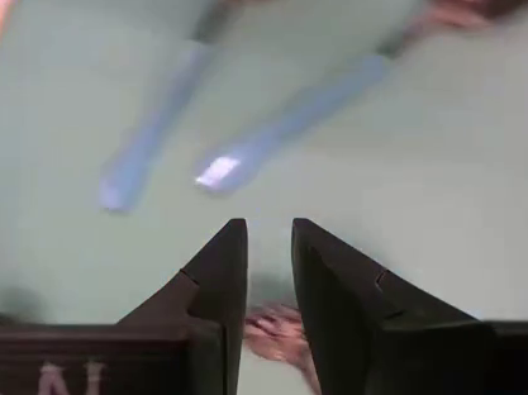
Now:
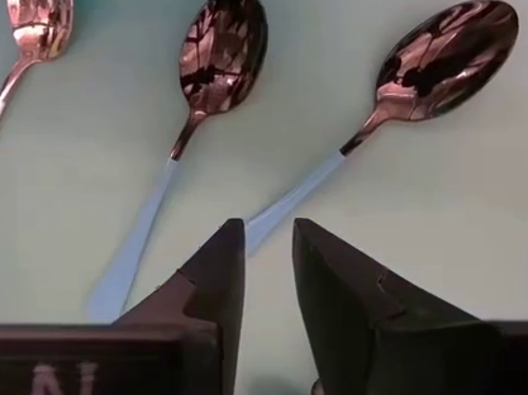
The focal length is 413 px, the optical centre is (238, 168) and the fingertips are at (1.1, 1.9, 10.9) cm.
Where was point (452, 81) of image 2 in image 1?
out of view
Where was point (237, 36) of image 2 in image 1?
out of view
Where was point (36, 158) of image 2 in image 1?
[52, 29]
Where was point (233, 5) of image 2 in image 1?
out of view
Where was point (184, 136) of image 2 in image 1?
[212, 15]
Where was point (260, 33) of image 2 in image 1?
out of view
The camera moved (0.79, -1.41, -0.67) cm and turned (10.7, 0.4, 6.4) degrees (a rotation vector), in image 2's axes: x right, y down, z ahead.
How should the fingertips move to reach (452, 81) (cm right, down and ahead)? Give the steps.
In image 1: out of view, so can't triangulate
Estimated depth ~ 15.2 cm
Right of the camera = (x - centre x) * depth / focal length = (452 - 238) * 15.2 / 413 = 7.9 cm
Down from the camera = (y - centre y) * depth / focal length = (81 - 168) * 15.2 / 413 = -3.2 cm
Offset = (right, down, depth) - fingertips = (7.9, -3.2, 15.2) - (1.1, 1.9, 10.9) = (6.8, -5.1, 4.3) cm
Would closing now pinch that exact spot? no
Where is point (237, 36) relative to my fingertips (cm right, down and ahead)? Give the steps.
In image 1: out of view, so can't triangulate
Estimated depth ~ 15.6 cm
Right of the camera = (x - centre x) * depth / focal length = (237 - 238) * 15.6 / 413 = 0.0 cm
Down from the camera = (y - centre y) * depth / focal length = (36 - 168) * 15.6 / 413 = -5.0 cm
Offset = (right, down, depth) - fingertips = (0.0, -5.0, 15.6) - (1.1, 1.9, 10.9) = (-1.1, -6.9, 4.7) cm
Would closing now pinch that exact spot? no
